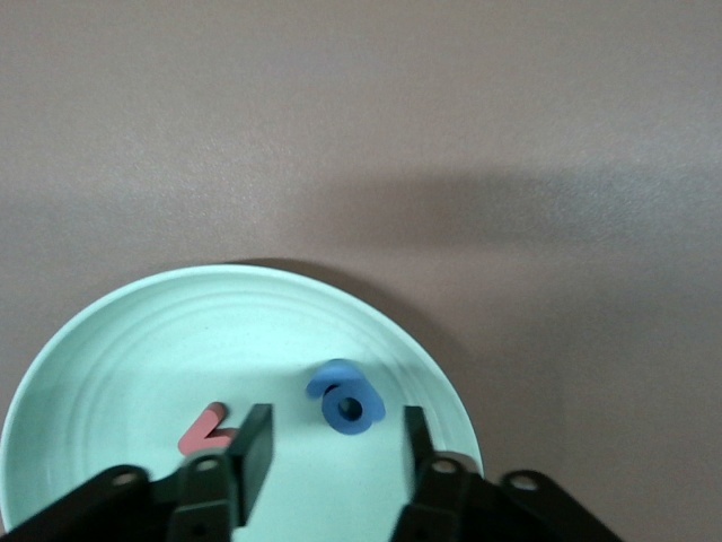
To line the gripper up with the pale mint-green plate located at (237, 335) in its own frame, it must move 0.034 m up.
Taken left-right from the claw, the pale mint-green plate is located 0.044 m left.
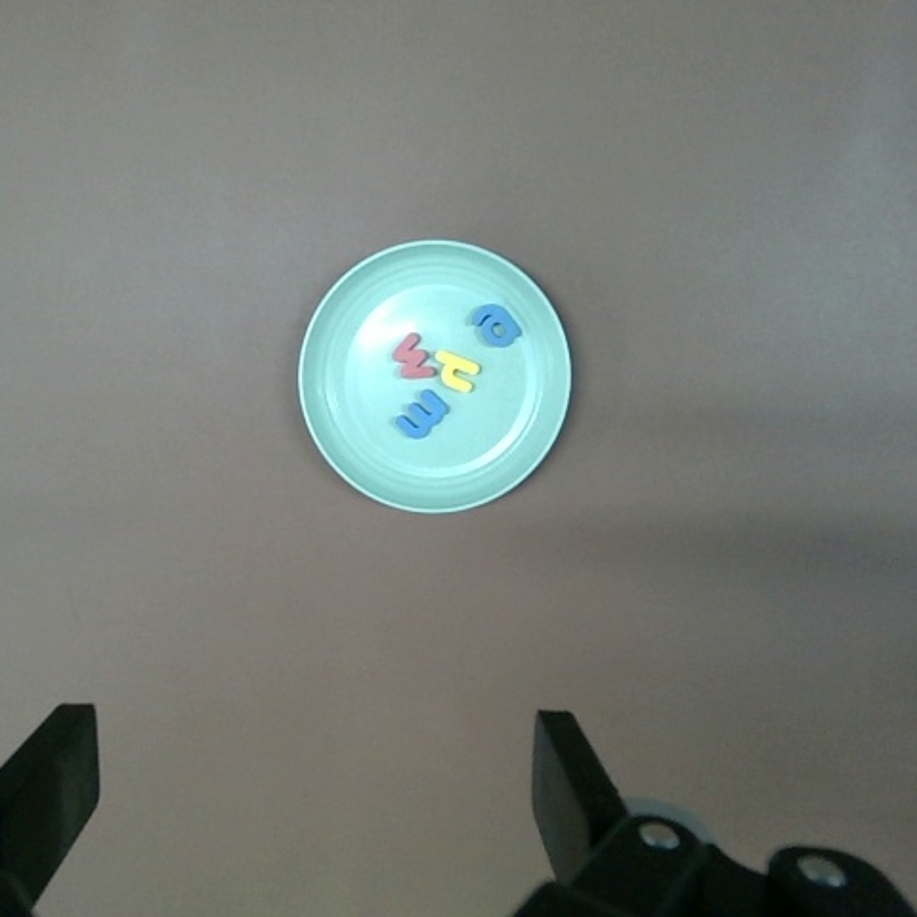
To line the gripper up with the pale mint-green plate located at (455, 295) in its own frame, it must move 0.155 m up.
Taken left-right from the claw, the pale mint-green plate is located 0.077 m right.
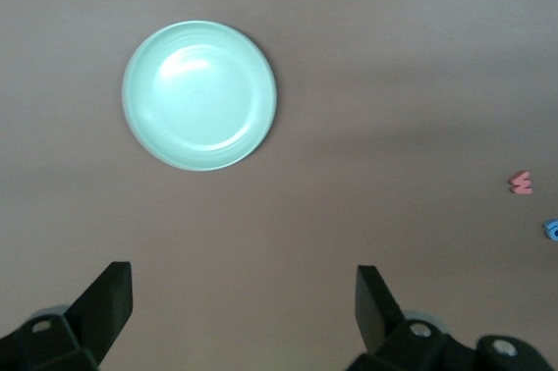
To line the gripper up with the pale mint-green plate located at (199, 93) in its own frame, it must move 0.093 m up.
Taken left-right from the claw, the pale mint-green plate is located 0.086 m left.
